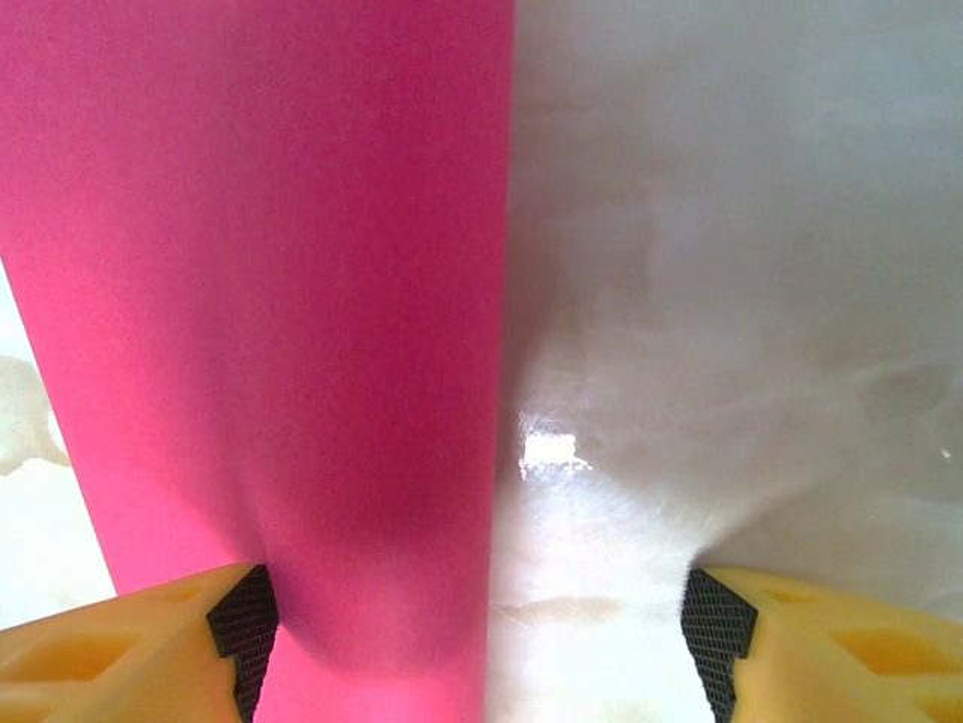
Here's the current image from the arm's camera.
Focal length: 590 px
The gripper is lined up with the pink paper near (252, 192) once it moves 2.9 cm left and 6.0 cm up.
The forward distance from the fingertips along the gripper's pointing direction to the pink paper near (252, 192) is 0.5 cm.
